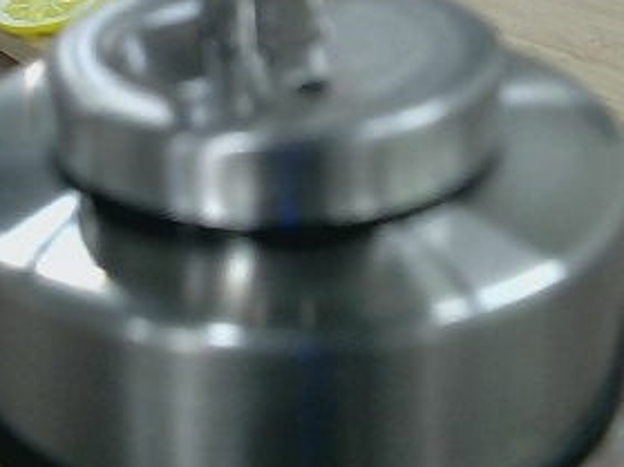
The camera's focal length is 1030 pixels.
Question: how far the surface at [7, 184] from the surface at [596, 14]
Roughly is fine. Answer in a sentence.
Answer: distance from the surface at [7, 184] to the surface at [596, 14] is roughly 34 cm

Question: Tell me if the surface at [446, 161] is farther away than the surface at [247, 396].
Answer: yes

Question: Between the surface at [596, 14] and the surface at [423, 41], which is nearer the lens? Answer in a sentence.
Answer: Measured from the camera, the closer of the surface at [423, 41] and the surface at [596, 14] is the surface at [423, 41].

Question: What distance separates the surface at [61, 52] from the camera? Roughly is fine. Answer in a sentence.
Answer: The camera is separated from the surface at [61, 52] by 21 cm.

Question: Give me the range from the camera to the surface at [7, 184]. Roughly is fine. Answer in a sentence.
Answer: The estimated depth of the surface at [7, 184] from the camera is 21 cm.

